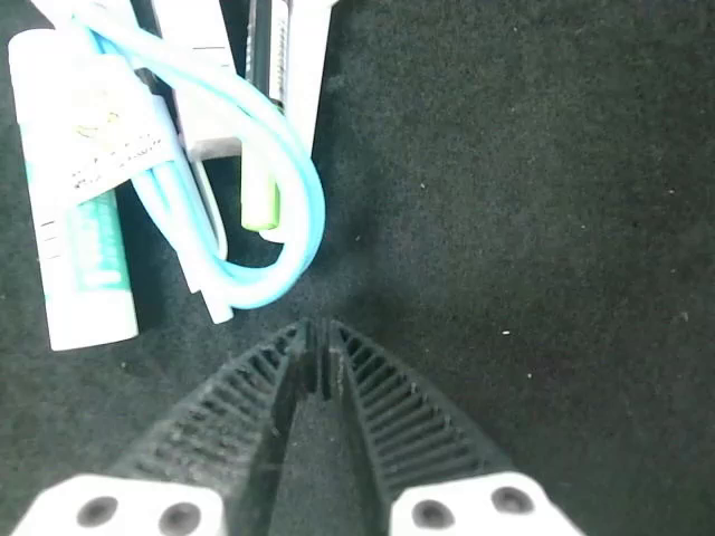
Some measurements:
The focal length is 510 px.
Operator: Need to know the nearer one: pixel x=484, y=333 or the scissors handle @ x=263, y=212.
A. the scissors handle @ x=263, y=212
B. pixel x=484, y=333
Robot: A
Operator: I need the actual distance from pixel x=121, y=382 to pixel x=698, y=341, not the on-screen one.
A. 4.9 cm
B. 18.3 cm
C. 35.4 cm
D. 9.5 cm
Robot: B
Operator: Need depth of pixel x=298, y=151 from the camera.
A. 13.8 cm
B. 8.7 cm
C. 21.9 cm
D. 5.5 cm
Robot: A
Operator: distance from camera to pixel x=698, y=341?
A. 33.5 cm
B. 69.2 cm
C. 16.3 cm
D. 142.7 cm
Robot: C
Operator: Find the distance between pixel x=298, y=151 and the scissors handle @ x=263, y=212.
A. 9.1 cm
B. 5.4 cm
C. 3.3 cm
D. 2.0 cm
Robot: D
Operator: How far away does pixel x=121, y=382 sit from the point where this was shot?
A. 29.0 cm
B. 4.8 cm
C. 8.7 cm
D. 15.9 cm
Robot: D
